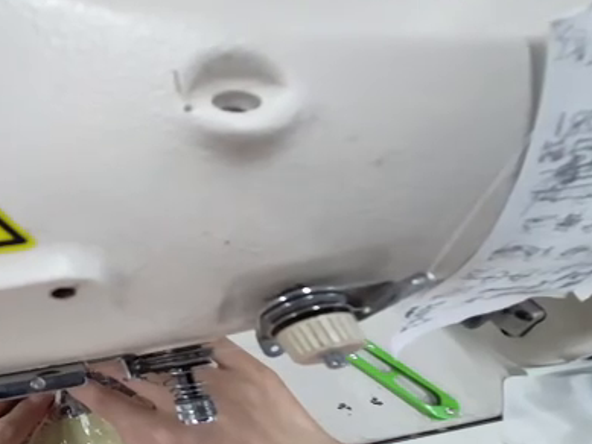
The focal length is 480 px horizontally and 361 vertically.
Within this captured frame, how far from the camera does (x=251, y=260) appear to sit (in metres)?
0.086

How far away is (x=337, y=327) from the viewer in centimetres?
9.2

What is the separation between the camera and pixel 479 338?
0.334 meters

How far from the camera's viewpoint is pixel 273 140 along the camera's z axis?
7.7 centimetres

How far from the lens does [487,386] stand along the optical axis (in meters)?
0.310

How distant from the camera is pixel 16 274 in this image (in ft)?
0.204

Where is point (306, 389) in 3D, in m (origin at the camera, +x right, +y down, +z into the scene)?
(0.009, 0.126, 0.278)

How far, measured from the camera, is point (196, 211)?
0.076 m

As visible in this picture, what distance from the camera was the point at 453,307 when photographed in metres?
0.152

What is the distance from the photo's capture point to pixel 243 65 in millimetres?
77
